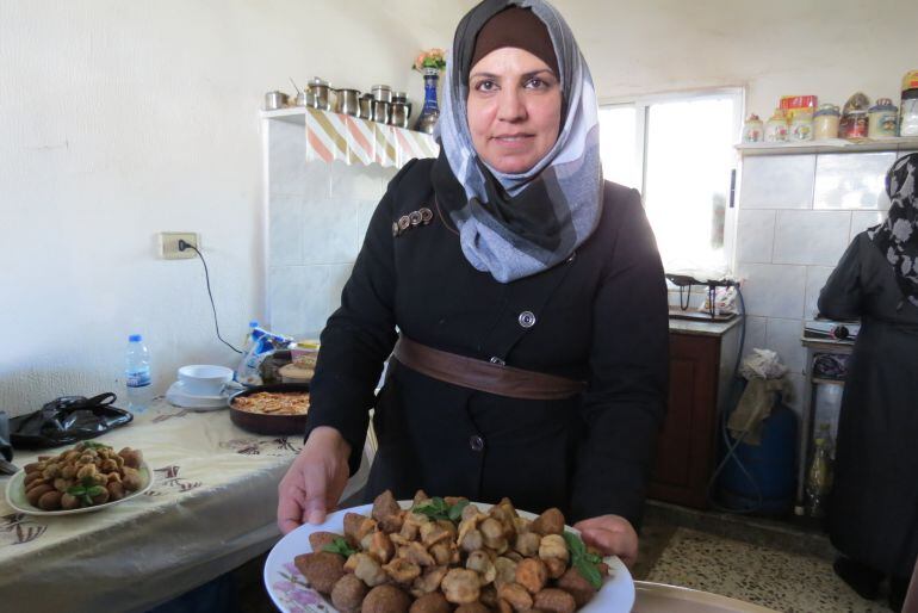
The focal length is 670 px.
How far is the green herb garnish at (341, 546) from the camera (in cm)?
73.4
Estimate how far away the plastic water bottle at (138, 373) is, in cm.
211.3
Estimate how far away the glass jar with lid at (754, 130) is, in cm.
314.6
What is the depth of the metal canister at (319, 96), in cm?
270.3
